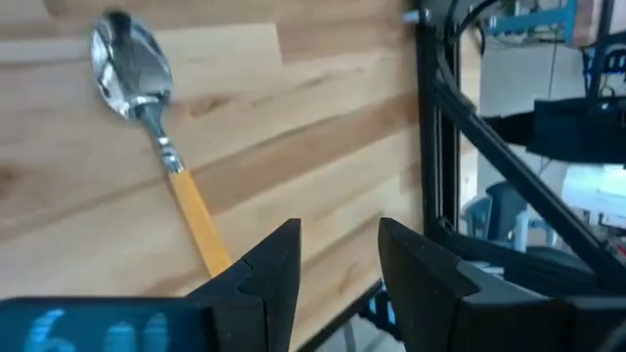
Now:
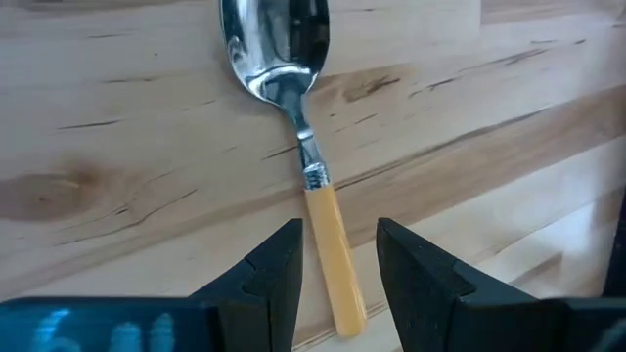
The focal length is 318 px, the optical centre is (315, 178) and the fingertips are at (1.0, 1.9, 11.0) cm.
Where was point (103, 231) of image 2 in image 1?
[20, 212]
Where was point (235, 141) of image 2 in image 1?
[114, 146]
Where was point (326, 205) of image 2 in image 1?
[187, 187]
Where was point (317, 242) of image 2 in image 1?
[184, 212]
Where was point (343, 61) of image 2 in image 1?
[187, 91]
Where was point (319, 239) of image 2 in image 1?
[184, 209]
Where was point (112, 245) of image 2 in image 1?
[28, 222]
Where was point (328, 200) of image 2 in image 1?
[187, 183]
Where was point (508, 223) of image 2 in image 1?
[335, 192]
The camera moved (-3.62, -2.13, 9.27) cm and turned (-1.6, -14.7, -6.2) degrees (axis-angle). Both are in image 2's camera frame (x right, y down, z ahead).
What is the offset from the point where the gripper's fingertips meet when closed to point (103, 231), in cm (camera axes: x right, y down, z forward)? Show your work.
Match in image 1: (20, 212)
Lens distortion: small
With the camera's turn undone = (20, 212) rotated by (1.6, 14.7, 6.2) degrees = (144, 175)
Shift in y = 175 - 231 = -56 px
Pixels from centre = 175 - 178 = -3 px
Depth = (focal length · move down - pixels from centre · move ahead) / shift = (318 · (-2.13) - (-3) · 9.27) / (-56) = (-677.34 - (-27.81)) / (-56) = -649.53 / (-56) = 11.6 cm
Right of the camera = (x - centre x) · depth / focal length = (103 - 315) · 11.6 / 318 = -7.7 cm
Down from the camera = (y - centre y) · depth / focal length = (231 - 178) · 11.6 / 318 = 1.9 cm
From the fingertips = (right, down, depth) - fingertips = (-7.7, 1.9, 11.6) - (1.0, 1.9, 11.0) = (-8.7, 0.0, 0.6) cm
Between the fingers? no
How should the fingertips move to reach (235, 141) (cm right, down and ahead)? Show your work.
Match in image 1: (114, 146)
Lens distortion: small, but the shift is too small to rely on once the turn is undone
Depth ≈ 12.7 cm
Right of the camera = (x - centre x) · depth / focal length = (235 - 315) · 12.7 / 318 = -3.2 cm
Down from the camera = (y - centre y) · depth / focal length = (141 - 178) · 12.7 / 318 = -1.5 cm
From the fingertips = (right, down, depth) - fingertips = (-3.2, -1.5, 12.7) - (1.0, 1.9, 11.0) = (-4.2, -3.4, 1.7) cm
Between the fingers? no
